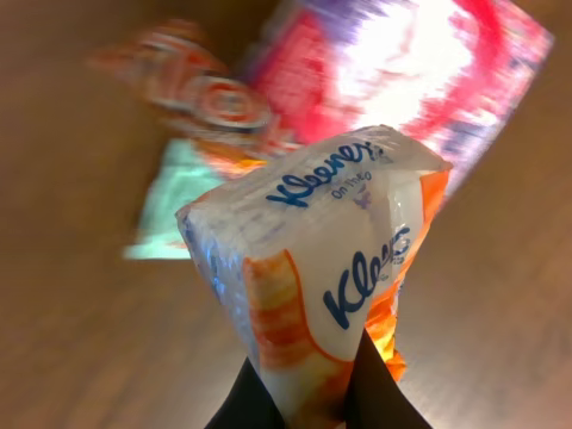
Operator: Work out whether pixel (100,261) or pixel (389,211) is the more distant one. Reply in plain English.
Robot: Pixel (100,261), it's more distant.
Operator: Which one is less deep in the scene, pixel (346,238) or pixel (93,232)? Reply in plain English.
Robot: Pixel (346,238) is in front.
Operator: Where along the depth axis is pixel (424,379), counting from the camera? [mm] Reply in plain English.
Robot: Roughly 257 millimetres.
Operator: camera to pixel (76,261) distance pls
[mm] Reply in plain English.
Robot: Its depth is about 238 millimetres.
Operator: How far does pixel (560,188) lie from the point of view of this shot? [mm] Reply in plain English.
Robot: The depth is 256 millimetres.
